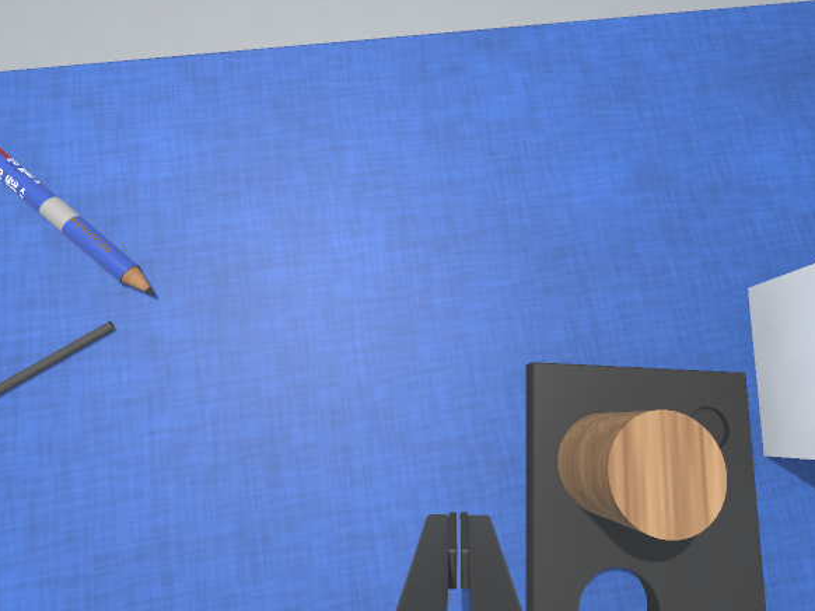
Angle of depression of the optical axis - 78°
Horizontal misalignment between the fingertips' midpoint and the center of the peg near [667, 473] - 7 cm
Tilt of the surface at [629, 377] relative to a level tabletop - 0°
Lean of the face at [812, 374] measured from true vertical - 0°
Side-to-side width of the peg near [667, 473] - 4 cm
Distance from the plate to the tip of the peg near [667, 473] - 5 cm
